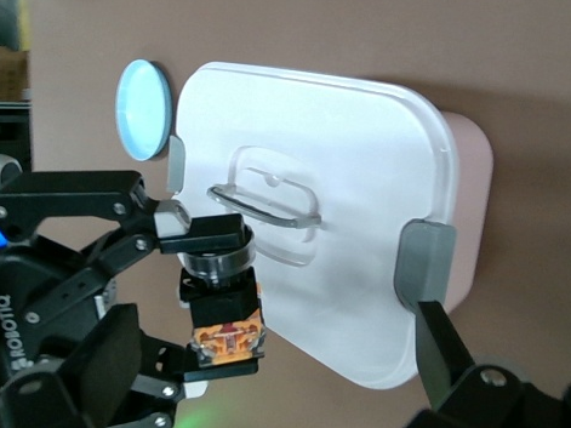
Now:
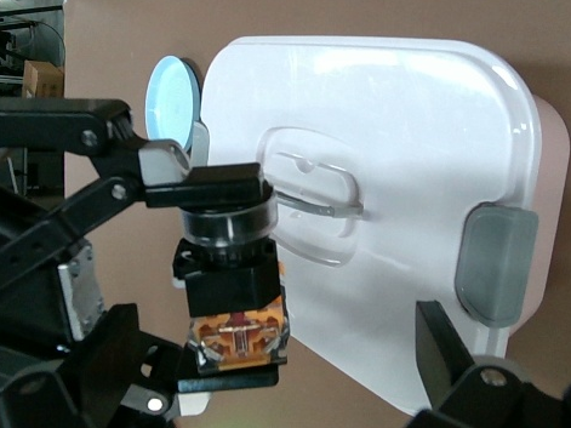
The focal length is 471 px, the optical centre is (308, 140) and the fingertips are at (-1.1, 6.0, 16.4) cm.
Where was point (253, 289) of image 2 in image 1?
[239, 306]
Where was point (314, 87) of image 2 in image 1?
[279, 115]
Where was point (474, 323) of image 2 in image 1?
[408, 313]
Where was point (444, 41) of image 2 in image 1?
[385, 85]
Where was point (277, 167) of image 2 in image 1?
[247, 181]
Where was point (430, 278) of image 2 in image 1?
[375, 278]
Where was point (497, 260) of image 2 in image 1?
[425, 265]
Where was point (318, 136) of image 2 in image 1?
[283, 156]
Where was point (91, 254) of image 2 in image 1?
[114, 283]
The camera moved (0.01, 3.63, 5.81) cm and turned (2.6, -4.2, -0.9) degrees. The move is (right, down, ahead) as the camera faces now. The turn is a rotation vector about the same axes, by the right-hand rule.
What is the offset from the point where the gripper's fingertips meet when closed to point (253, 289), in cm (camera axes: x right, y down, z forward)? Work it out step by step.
Match in image 1: (239, 306)
Lens distortion: small
Without the rotation = (239, 306) rotated by (-2.6, 4.2, 0.9) degrees = (270, 328)
Disparity in y = 328 − 289 = 39 px
Pixels from centre = 328 − 140 = 188 px
Depth = (focal length × move down − pixels from centre × move ahead) / disparity = (471 × 3.63 − 188 × 5.81) / 39 = (1709.73 − 1092.28) / 39 = 617.45 / 39 = 15.8 cm
Right of the camera = (x − centre x) × depth / focal length = (253 − 308) × 15.8 / 471 = -1.8 cm
Down from the camera = (y − centre y) × depth / focal length = (289 − 140) × 15.8 / 471 = 5.0 cm
Offset = (right, down, depth) − fingertips = (-1.8, 5.0, 15.8) − (-1.1, 6.0, 16.4) = (-0.7, -1.0, -0.6) cm
Would closing now pinch that exact spot? yes
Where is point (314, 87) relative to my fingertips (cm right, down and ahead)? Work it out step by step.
Match in image 1: (279, 115)
Lens distortion: small
Without the rotation = (279, 115) rotated by (-2.6, 4.2, 0.9) degrees = (314, 136)
Disparity in y = 136 − 87 = 49 px
Pixels from centre = 136 − 140 = -4 px
Depth = (focal length × move down − pixels from centre × move ahead) / disparity = (471 × 3.63 − (-4) × 5.81) / 49 = (1709.73 − (-23.24)) / 49 = 1732.97 / 49 = 35.4 cm
Right of the camera = (x − centre x) × depth / focal length = (314 − 308) × 35.4 / 471 = 0.5 cm
Down from the camera = (y − centre y) × depth / focal length = (87 − 140) × 35.4 / 471 = -4.0 cm
Offset = (right, down, depth) − fingertips = (0.5, -4.0, 35.4) − (-1.1, 6.0, 16.4) = (1.6, -10.0, 19.0) cm
Would closing now pinch that exact spot? no
